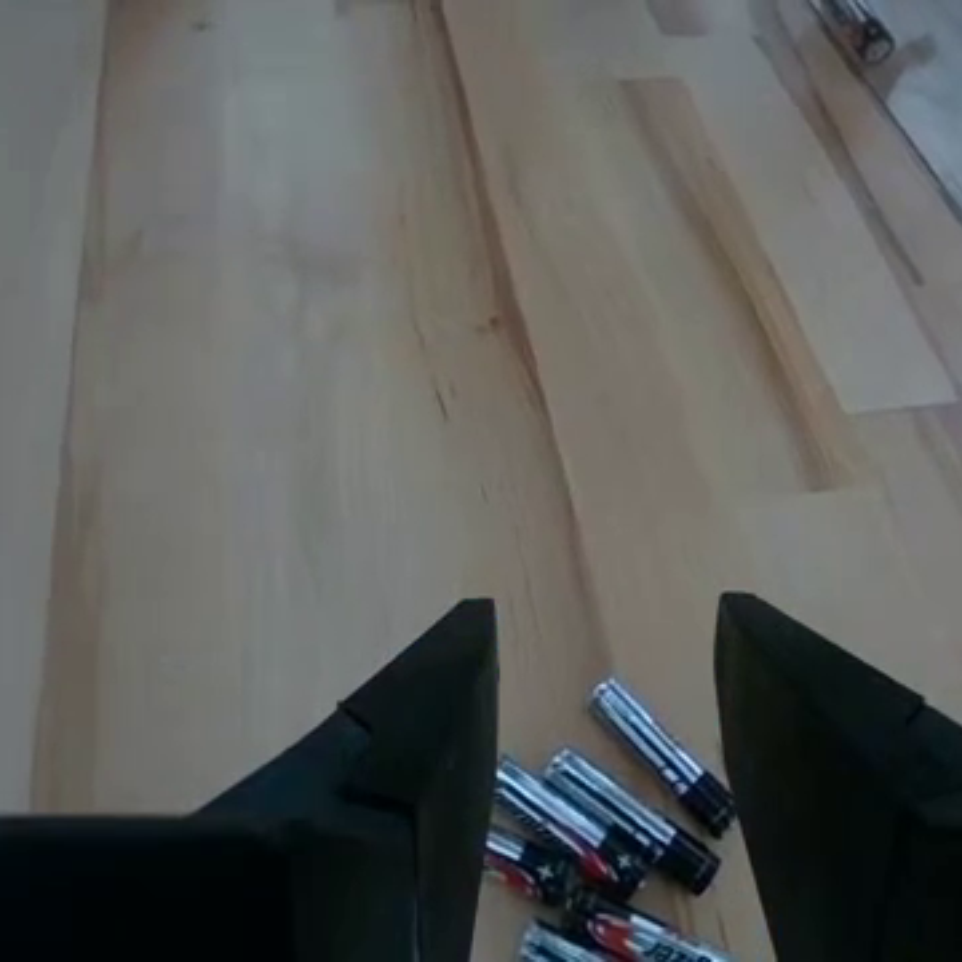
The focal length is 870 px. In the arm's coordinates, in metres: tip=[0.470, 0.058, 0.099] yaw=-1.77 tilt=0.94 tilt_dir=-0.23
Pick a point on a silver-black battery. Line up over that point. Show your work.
Silver-black battery: at (698, 789)
Spot straight below the gripper: (534, 813)
Offset right in the image ≈ 0.038 m
Offset up in the image ≈ 0.007 m
Image right, in the arm's axes = (cos(yaw), sin(yaw)) = (cos(-1.77), sin(-1.77)) = (-0.198, -0.980)
Image up, in the arm's axes = (-sin(yaw), cos(yaw)) = (0.980, -0.198)
Move = offset right × image right + offset up × image up = 0.038 × (-0.198, -0.980) + 0.007 × (0.980, -0.198) = (-0.001, -0.039) m
Target = tip + move = (0.470, 0.058) + (-0.001, -0.039) = (0.469, 0.019) m
Distance to move = √((-0.001)² + (-0.039)²) = 0.039 m
Lined up before moving (within 0.02 m)? 0.039 ≥ 0.02, so no
